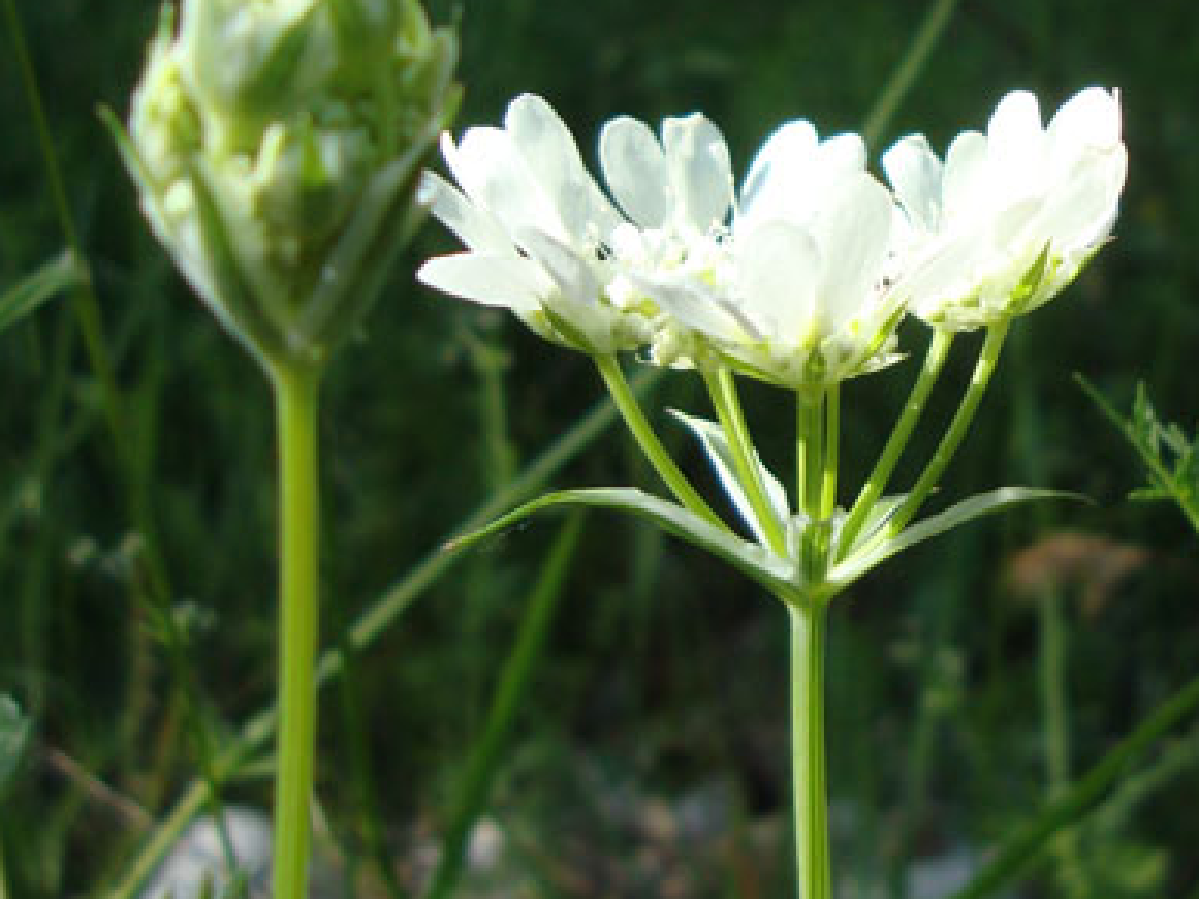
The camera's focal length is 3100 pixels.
Give the depth of the flower bud located at (292,128) relative to the camera. Use inches. A rough figure will do. -> 8 inches.
Measure the white flower cluster for me, longest side. Use inches. A rough figure will do. -> 2 inches.
